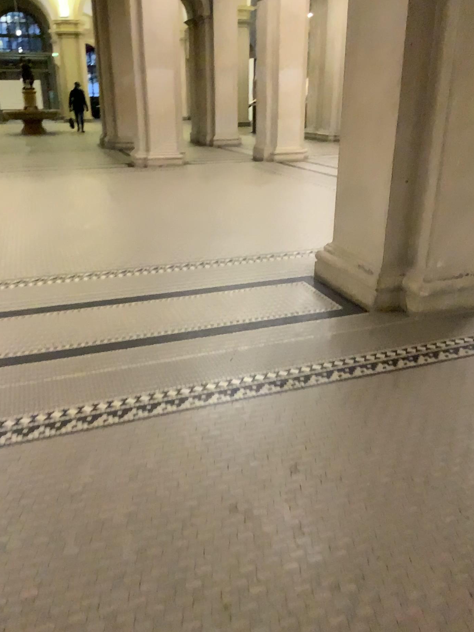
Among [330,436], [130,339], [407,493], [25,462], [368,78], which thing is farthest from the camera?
[368,78]

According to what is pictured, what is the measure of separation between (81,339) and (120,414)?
0.84 meters

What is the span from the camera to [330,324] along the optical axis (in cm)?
328

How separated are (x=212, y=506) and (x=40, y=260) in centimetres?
328

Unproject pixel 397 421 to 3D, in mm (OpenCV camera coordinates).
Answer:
(668, 440, 2276)

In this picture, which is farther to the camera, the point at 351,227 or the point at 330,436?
the point at 351,227

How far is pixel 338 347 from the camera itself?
2971 mm

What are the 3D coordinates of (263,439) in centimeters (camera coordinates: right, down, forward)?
(11, 49, 216)

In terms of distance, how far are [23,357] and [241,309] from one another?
1.35m

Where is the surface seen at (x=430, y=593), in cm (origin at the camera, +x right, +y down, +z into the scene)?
(52, 75, 148)

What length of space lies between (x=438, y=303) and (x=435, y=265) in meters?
0.23

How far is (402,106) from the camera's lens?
308cm

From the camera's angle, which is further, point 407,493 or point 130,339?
point 130,339

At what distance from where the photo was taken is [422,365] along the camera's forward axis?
2769mm

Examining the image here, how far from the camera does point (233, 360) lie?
9.25 ft

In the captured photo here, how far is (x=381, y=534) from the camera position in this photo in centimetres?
169

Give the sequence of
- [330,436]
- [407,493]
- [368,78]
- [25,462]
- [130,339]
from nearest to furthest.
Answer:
1. [407,493]
2. [25,462]
3. [330,436]
4. [130,339]
5. [368,78]

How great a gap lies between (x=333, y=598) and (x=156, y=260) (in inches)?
134

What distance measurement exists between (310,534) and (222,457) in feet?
1.57

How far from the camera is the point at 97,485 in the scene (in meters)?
1.90

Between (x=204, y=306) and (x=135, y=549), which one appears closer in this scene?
(x=135, y=549)

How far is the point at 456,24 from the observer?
2854 millimetres

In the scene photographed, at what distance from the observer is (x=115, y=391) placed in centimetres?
252
